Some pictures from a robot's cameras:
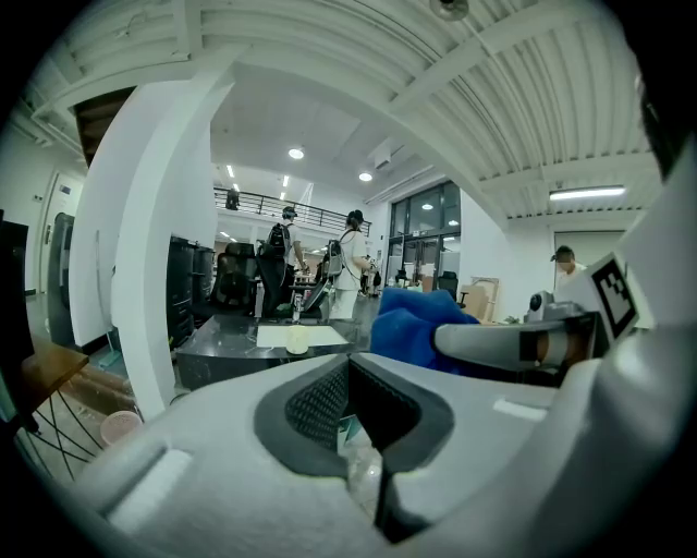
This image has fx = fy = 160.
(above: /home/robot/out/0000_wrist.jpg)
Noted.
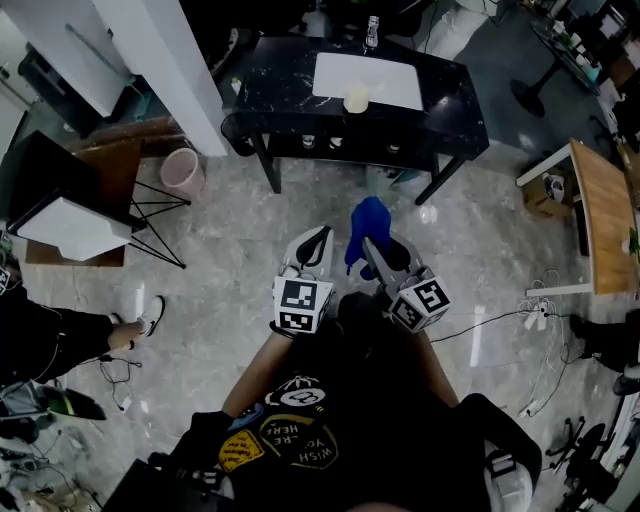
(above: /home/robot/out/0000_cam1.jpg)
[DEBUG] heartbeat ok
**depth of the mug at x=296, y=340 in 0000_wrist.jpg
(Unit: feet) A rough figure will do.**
~2 ft

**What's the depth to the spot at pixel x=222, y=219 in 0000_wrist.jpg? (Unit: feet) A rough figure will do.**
~16 ft

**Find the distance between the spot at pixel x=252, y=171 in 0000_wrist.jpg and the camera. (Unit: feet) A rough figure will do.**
~18 ft

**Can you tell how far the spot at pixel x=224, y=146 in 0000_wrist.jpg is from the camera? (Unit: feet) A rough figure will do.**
~13 ft

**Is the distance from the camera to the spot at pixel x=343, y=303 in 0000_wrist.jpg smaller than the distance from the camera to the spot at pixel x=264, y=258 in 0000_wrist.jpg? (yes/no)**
no

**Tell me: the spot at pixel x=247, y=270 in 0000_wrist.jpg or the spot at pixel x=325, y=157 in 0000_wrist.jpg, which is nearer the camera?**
the spot at pixel x=247, y=270 in 0000_wrist.jpg

